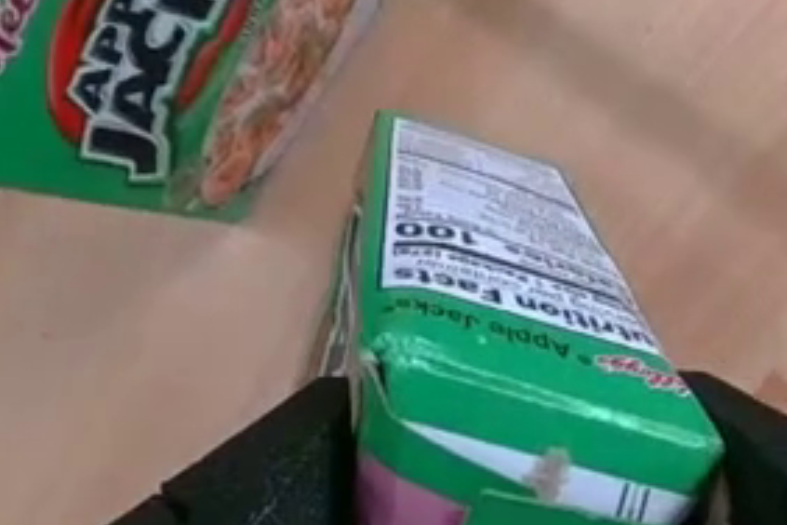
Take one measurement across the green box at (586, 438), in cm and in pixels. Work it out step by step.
Real span ≈ 3.5 cm
Edges: (357, 435), (717, 440)
Apparent span = √((717 − 357)² + (440 − 435)²) = 360 px
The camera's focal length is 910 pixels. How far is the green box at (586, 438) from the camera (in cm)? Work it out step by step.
Depth = focal length × real span ÷ apparent span = 910 × 3.5 ÷ 360 = 8.8 cm
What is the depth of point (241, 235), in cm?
23.6
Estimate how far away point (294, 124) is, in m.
0.229
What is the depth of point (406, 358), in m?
0.083
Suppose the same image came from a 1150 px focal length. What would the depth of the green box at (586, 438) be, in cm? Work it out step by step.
Depth = focal length × real span ÷ apparent span = 1150 × 3.5 ÷ 360 = 11.2 cm
